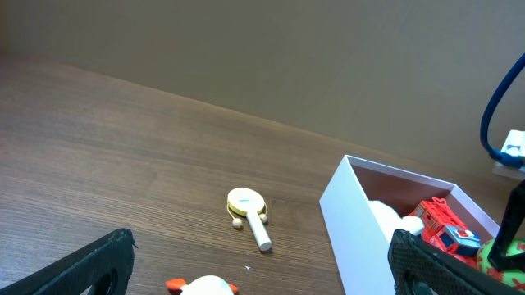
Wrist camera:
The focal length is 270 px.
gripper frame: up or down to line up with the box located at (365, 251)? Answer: In the gripper's frame, the vertical direction toward the box located at (365, 251) is down.
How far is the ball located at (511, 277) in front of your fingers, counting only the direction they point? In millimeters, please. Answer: Ignoring sideways offset, the ball located at (511, 277) is ahead of the fingertips along the approach axis by 105 mm.
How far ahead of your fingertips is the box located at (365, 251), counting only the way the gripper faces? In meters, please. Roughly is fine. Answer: To be level with the box located at (365, 251), the gripper must still advance 0.13 m.
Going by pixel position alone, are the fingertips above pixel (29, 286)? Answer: Yes.
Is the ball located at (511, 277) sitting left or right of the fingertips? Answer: From the hand's current position, the ball located at (511, 277) is to the right.
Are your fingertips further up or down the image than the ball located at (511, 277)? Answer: The fingertips are further up in the image.
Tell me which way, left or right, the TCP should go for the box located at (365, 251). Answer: To reach the box located at (365, 251), the hand has to go right.
